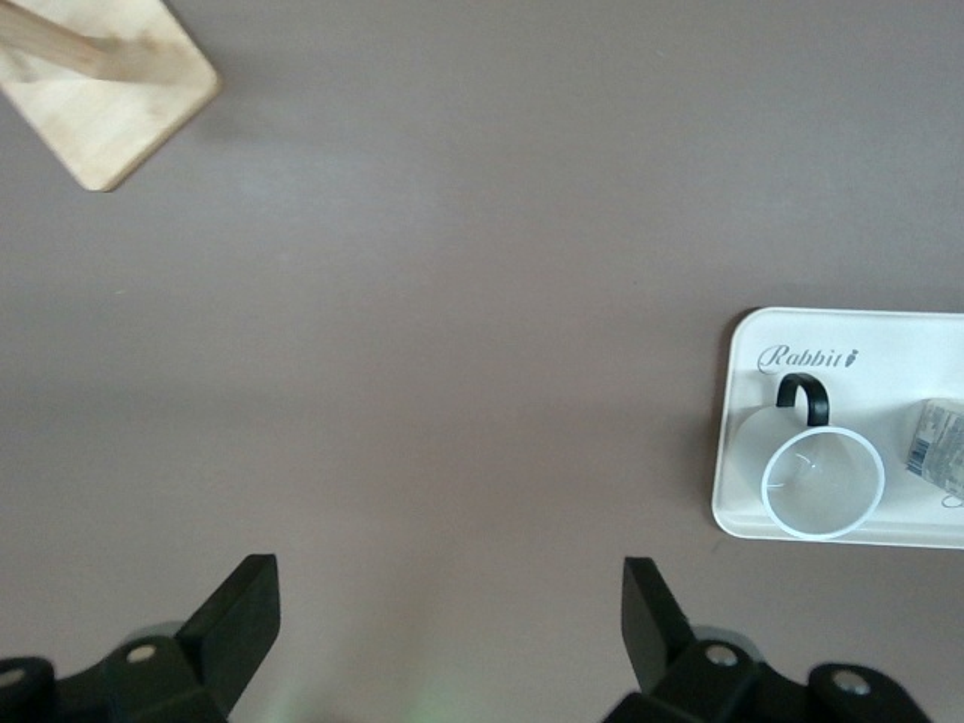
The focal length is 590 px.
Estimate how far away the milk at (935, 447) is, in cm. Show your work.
True span ≈ 7.6 cm
Opposite edges: (935, 399), (935, 484)
Span in the image = 484 - 399 = 85 px
Distance = focal length · true span / span in the image = 590 · 7.6 / 85 = 52.8 cm
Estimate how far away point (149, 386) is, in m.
0.569
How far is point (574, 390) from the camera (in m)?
0.546
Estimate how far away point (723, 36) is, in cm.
47.7
